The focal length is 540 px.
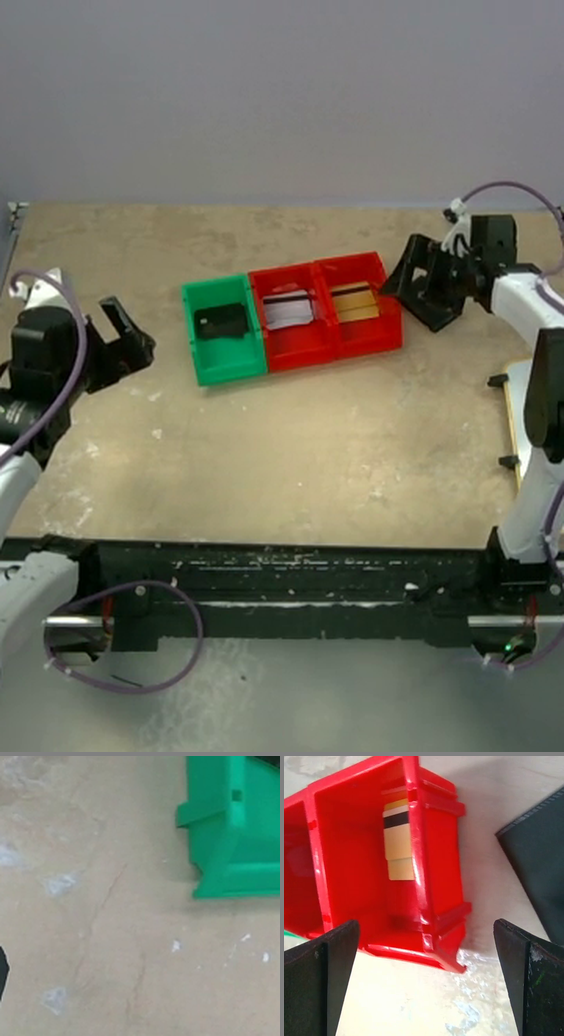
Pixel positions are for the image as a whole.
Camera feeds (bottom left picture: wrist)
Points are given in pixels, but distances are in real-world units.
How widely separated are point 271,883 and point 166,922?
74 millimetres

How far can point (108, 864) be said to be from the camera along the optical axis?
1.142 feet

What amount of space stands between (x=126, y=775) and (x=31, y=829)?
0.236 feet

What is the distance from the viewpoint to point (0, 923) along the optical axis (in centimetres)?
32.5

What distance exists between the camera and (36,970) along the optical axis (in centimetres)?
33.1

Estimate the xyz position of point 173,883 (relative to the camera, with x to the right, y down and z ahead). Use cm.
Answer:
(2.3, -0.9, 36.2)

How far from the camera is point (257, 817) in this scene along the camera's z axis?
384 millimetres

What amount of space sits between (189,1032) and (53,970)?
101 millimetres

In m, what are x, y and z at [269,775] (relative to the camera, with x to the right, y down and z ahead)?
(0.097, -0.089, 0.389)

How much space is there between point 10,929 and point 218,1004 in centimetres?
14.8

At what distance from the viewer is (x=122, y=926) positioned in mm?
349

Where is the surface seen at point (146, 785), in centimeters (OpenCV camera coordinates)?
(0.5, -7.4, 35.8)

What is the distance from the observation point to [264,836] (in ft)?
1.27

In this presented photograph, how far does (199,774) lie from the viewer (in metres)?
0.34

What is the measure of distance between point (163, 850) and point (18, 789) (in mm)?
100

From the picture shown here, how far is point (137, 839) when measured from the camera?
1.164 feet

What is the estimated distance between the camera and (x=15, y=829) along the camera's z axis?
33.0 centimetres
